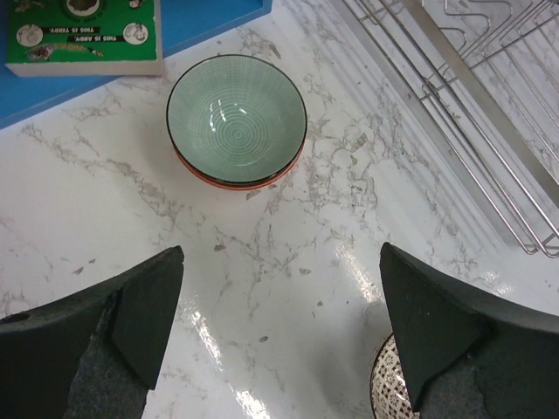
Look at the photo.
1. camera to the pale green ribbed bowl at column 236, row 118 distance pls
319 mm
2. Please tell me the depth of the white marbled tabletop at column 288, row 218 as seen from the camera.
340 mm
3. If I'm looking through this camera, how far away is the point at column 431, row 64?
372 mm
